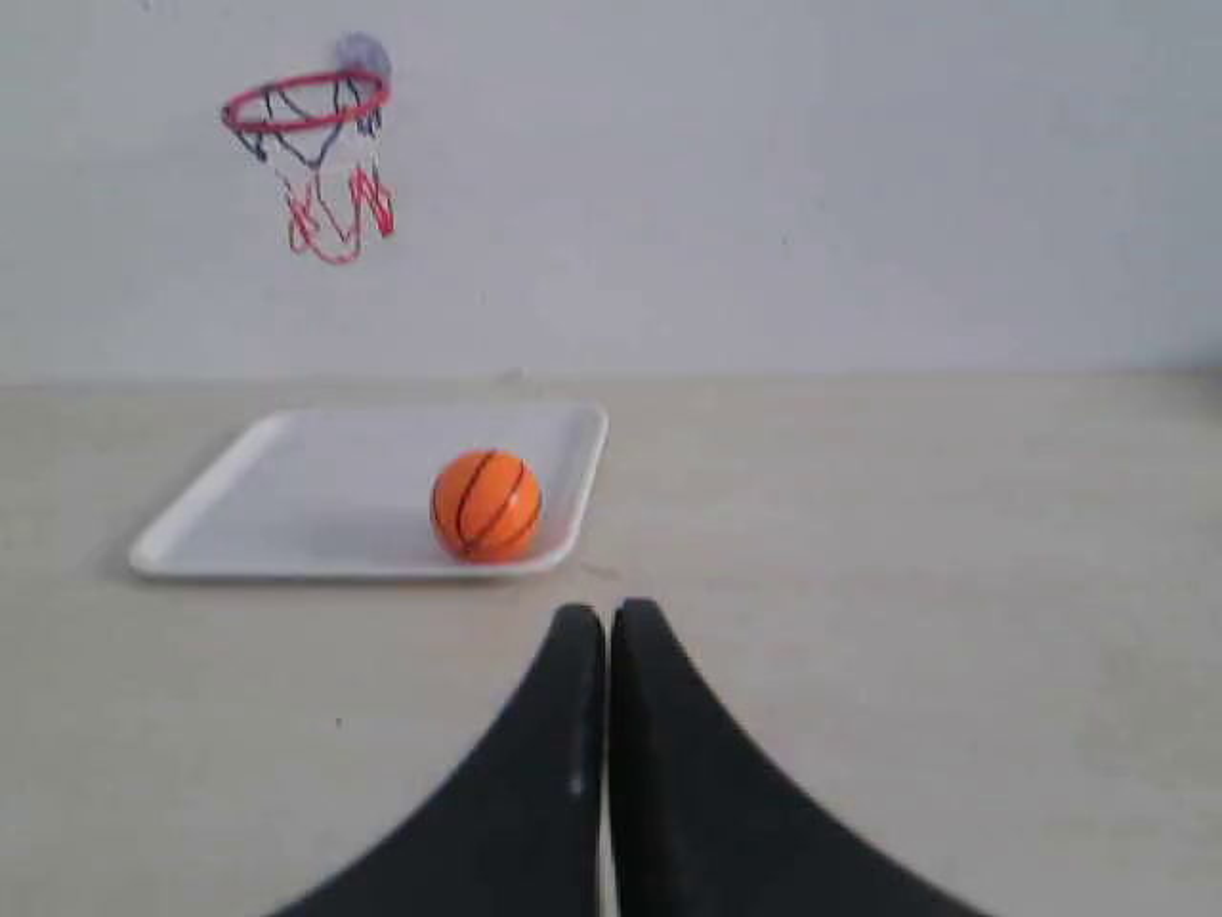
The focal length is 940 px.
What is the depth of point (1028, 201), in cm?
61.7
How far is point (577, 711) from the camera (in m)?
0.09
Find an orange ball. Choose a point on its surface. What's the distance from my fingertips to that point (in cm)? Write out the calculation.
Where the fingertips would meet: pixel (604, 670), depth ≈ 12.0 cm
Orange ball: pixel (487, 505), depth ≈ 48.2 cm
Ahead = object depth − fingertip depth = 48.2 − 12.0 = 36.2 cm
Right of the fingertips ≈ -6.1 cm
Down from the fingertips ≈ 1.2 cm
Total distance = √(ahead² + right² + down²) = √(36.2² + (-6.1)² + 1.2²) = 36.7 cm
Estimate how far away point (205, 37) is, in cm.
64.7
